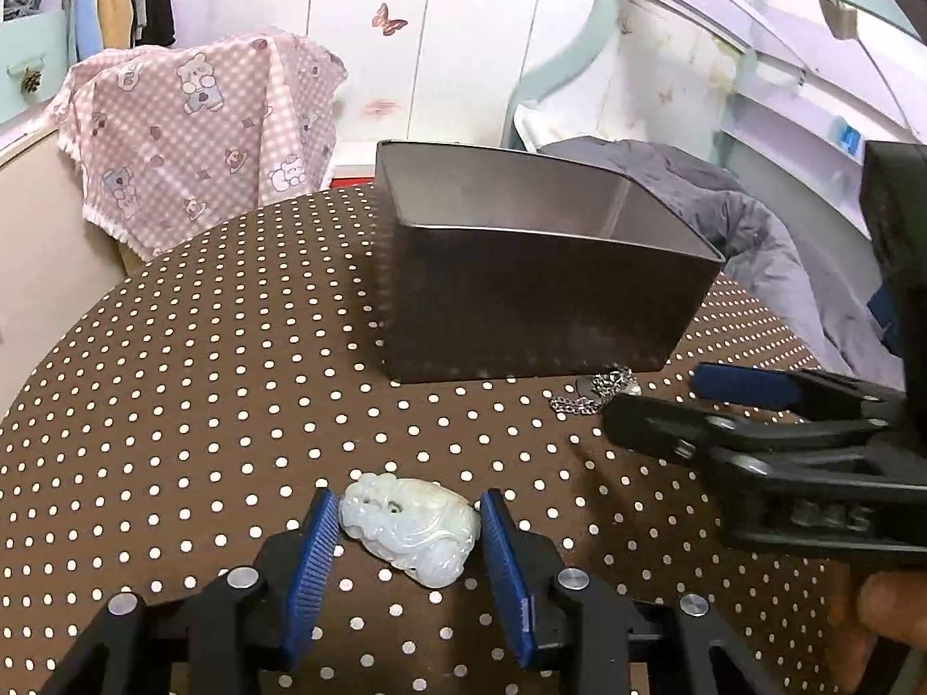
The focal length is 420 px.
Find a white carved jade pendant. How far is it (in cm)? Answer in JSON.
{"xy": [407, 531], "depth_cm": 11.6}
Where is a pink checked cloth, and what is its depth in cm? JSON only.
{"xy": [198, 149], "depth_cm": 64.9}
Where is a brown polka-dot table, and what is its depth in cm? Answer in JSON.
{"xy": [171, 419], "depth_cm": 14.2}
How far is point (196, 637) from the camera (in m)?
0.058
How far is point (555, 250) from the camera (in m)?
0.122
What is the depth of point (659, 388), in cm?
17.6
